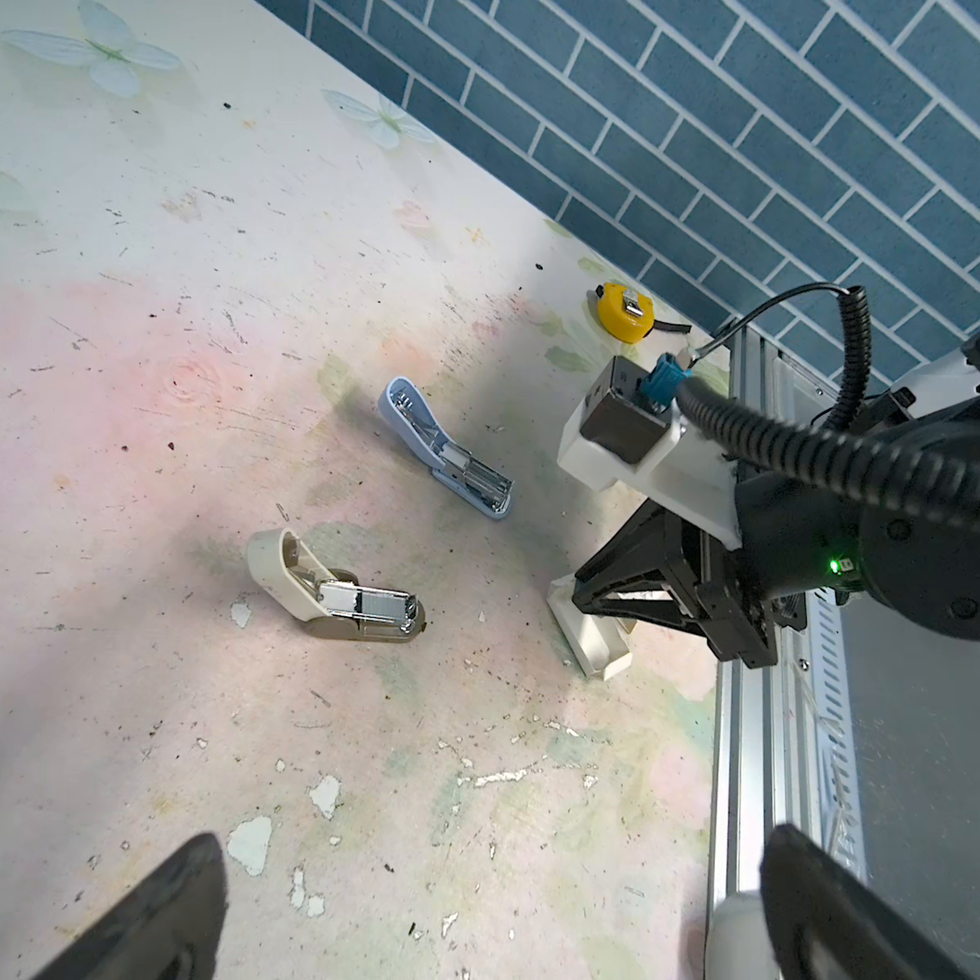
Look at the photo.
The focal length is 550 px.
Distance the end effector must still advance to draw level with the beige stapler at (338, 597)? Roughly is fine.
About 18 cm.
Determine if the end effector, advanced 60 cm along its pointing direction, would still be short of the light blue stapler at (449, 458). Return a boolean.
False
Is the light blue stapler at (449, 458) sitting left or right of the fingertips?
Left.
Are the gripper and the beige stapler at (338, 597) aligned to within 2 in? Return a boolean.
False
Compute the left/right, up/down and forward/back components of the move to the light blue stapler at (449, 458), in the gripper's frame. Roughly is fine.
Left: 2 cm; down: 4 cm; forward: 29 cm.
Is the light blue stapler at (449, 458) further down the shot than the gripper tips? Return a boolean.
False.
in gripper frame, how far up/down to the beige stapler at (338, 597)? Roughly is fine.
Down: 7 cm.
